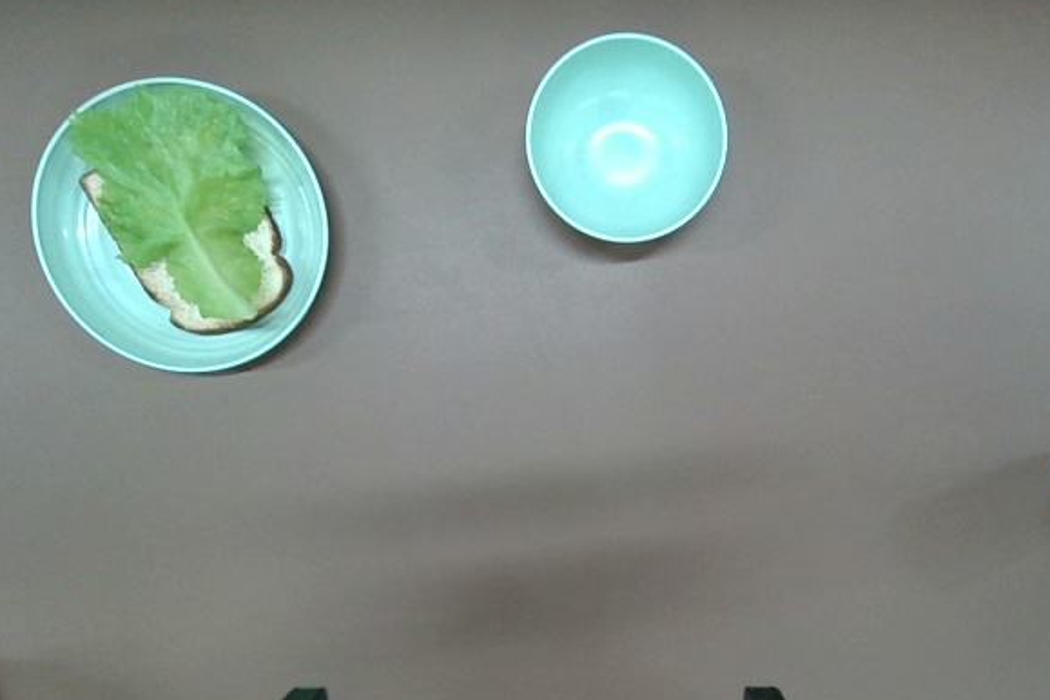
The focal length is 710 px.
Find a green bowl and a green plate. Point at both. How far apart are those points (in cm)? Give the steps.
Green bowl: at (626, 116), depth ≈ 50.3 cm
Green plate: at (95, 285), depth ≈ 49.8 cm
Offset across the image ≈ 39.9 cm
Depth offset = 50.3 − 49.8 = 0.5 cm
Straight-line distance = √(offset across the image² + depth offset²) = √(39.9² + 0.5²) = 39.9 cm
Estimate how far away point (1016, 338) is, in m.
0.56
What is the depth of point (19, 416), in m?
0.52
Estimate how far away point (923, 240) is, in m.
0.54
